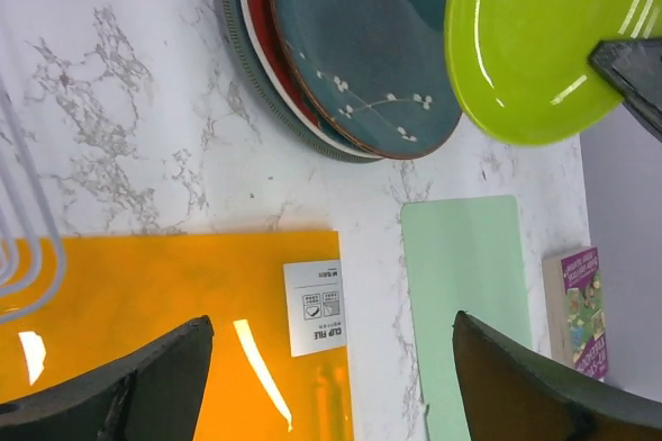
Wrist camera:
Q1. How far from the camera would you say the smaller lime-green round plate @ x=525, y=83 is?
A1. 24.6 cm.

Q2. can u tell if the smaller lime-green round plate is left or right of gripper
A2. Right.

